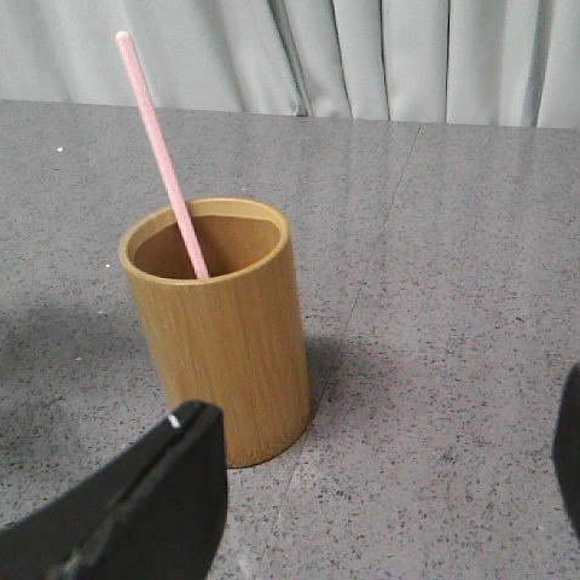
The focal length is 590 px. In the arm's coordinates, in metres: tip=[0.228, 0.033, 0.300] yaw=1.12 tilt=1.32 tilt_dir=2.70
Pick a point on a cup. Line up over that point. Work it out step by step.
Cup: at (224, 332)
Where the gripper would land: below the image
Offset right in the image ≈ -0.080 m
Offset up in the image ≈ 0.140 m
Image right, in the arm's axes = (cos(yaw), sin(yaw)) = (cos(1.12), sin(1.12)) = (0.436, 0.900)
Image up, in the arm's axes = (-sin(yaw), cos(yaw)) = (-0.900, 0.436)
Move = offset right × image right + offset up × image up = -0.080 × (0.436, 0.900) + 0.140 × (-0.900, 0.436) = (-0.161, -0.011) m
Goal = tip + move = (0.228, 0.033) + (-0.161, -0.011) = (0.067, 0.022) m
Distance to move = √((-0.161)² + (-0.011)²) = 0.161 m
Lined up before the move (within 0.02 m)? 0.161 ≥ 0.02, so no
